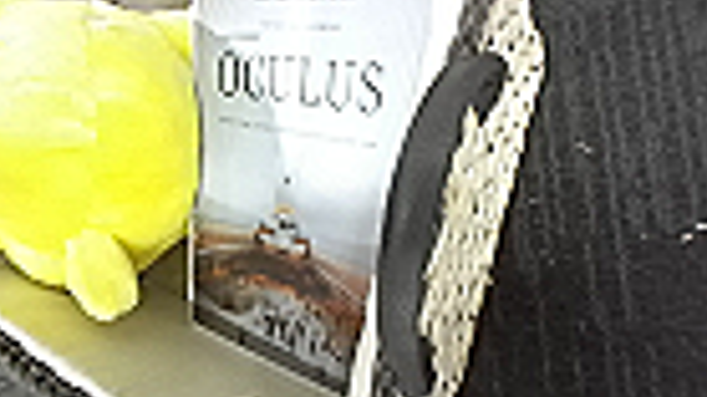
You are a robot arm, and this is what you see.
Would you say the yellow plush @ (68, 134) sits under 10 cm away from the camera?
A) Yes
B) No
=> B) No
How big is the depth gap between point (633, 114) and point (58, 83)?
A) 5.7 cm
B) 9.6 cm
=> A) 5.7 cm
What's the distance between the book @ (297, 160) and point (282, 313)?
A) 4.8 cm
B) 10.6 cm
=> B) 10.6 cm
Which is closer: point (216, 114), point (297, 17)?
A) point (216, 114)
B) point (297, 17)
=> B) point (297, 17)
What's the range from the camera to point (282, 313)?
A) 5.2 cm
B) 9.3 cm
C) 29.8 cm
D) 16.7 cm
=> C) 29.8 cm
